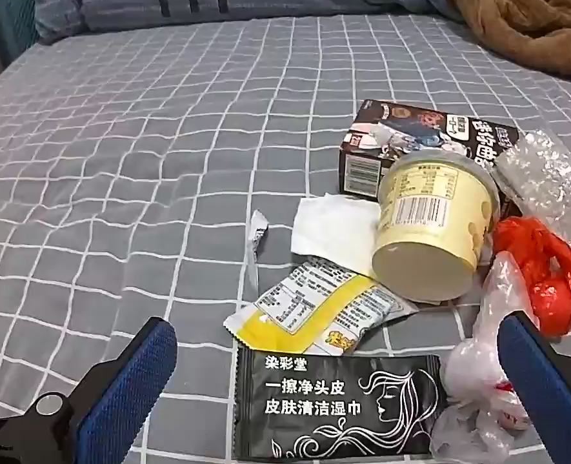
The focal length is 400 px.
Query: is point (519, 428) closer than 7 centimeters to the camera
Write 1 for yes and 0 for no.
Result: 0
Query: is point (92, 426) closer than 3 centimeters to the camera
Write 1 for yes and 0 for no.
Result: 0
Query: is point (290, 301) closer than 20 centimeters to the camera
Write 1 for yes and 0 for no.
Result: 0
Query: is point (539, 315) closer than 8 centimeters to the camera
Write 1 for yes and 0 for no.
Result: 0
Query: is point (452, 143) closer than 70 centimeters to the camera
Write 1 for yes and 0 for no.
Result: 1
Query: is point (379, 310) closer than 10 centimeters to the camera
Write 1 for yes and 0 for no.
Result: 0
